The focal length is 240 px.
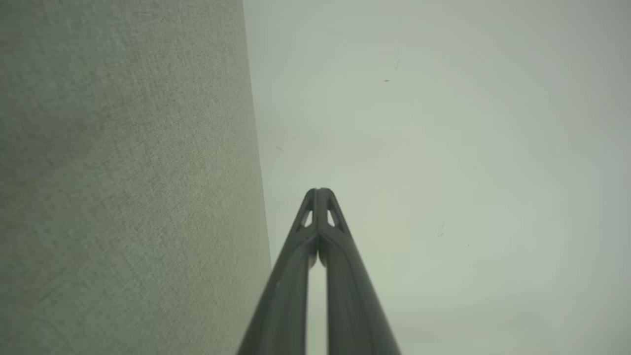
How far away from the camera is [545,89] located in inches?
16.18

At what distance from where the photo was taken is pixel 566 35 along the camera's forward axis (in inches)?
15.07

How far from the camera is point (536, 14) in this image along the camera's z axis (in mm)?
370

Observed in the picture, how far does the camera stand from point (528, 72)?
1.283 ft

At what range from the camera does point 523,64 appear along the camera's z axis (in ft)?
1.27

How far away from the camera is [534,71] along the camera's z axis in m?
0.39

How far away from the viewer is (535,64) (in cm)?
39.1
